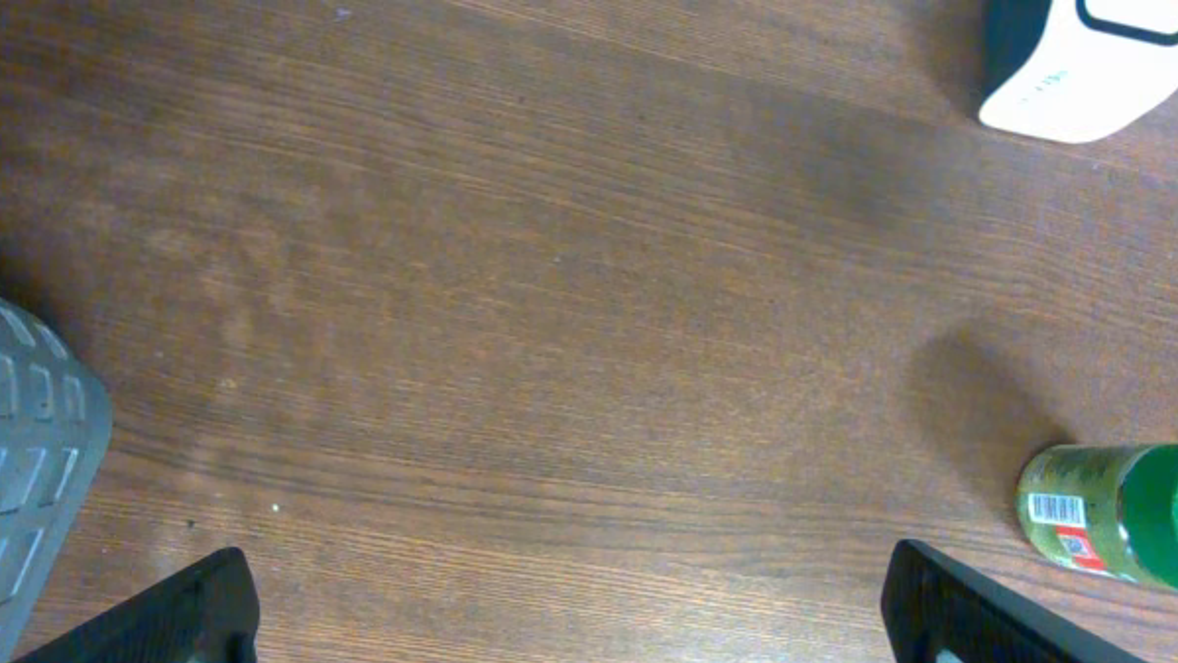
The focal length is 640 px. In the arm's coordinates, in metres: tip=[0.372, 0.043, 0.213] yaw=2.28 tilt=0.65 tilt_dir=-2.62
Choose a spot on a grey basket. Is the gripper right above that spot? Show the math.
Grey basket: pixel (28, 414)
Spot straight below the gripper: (506, 505)
Error right in the picture ≈ -0.165 m
Error up in the picture ≈ 0.034 m
Picture right, in the arm's axes = (cos(yaw), sin(yaw)) = (cos(2.28), sin(2.28)) = (-0.651, 0.759)
Picture up, in the arm's axes = (-sin(yaw), cos(yaw)) = (-0.759, -0.651)
Move = error right × picture right + error up × picture up = -0.165 × (-0.651, 0.759) + 0.034 × (-0.759, -0.651) = (0.082, -0.147) m
Target = tip + move = (0.372, 0.043) + (0.082, -0.147) = (0.454, -0.104) m
Distance to move = √(0.082² + (-0.147)²) = 0.168 m
Lined up (within 0.02 m)? 0.168 ≥ 0.02, so no
